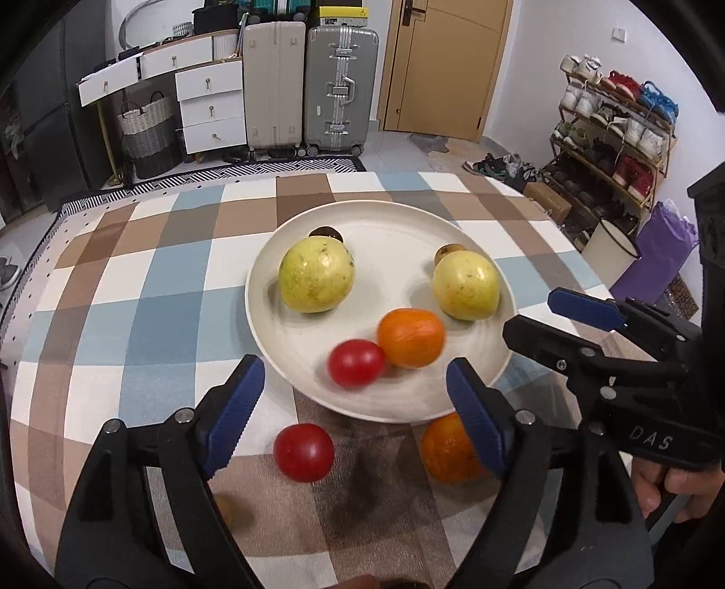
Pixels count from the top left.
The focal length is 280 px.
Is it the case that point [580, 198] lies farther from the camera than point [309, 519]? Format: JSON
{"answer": true}

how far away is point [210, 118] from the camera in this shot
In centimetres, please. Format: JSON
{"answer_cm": 109.1}

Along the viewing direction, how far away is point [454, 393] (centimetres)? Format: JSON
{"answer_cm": 9.7}

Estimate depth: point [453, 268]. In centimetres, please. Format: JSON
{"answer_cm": 18.0}

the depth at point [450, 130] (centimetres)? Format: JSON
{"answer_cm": 191.2}

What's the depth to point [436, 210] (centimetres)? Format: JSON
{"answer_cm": 30.6}

